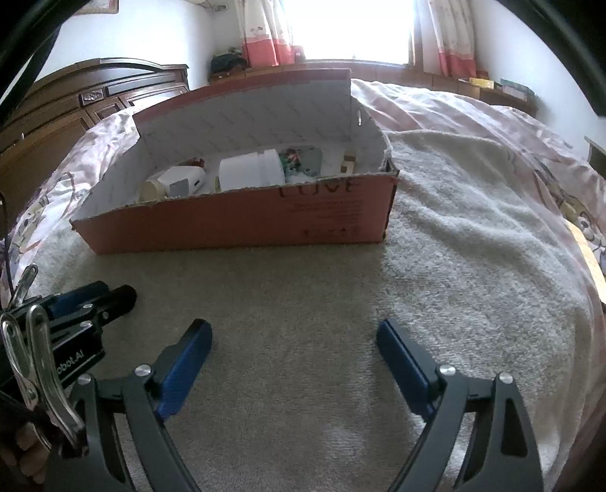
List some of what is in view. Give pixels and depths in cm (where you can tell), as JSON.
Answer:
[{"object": "cream cap", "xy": [151, 190], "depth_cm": 18.3}, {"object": "dark wooden headboard", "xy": [95, 94]}, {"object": "white jar", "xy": [251, 171], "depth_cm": 15.1}, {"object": "red cardboard box", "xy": [245, 224], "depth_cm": 13.8}, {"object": "towel", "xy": [455, 226], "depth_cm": 14.4}]

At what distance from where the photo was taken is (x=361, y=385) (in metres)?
0.094

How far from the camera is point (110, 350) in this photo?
4.54 inches

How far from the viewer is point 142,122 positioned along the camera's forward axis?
0.218 meters

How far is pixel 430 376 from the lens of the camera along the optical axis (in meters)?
0.063

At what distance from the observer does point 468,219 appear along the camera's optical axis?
14.9 cm

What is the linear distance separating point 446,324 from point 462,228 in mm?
82

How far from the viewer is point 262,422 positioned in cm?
8.8

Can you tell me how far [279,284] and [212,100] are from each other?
22.5 centimetres

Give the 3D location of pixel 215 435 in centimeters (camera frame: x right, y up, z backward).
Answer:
(-3.8, -8.6, -8.4)

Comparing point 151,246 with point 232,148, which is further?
point 232,148

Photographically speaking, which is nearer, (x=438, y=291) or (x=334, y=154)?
(x=438, y=291)

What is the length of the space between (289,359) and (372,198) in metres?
0.096

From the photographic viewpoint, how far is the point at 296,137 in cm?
24.8

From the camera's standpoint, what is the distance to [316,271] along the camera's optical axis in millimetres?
139

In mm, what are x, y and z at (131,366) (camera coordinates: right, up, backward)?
(-102, -68, -108)

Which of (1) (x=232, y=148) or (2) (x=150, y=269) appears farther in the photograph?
(1) (x=232, y=148)

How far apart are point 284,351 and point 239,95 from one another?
0.252 m
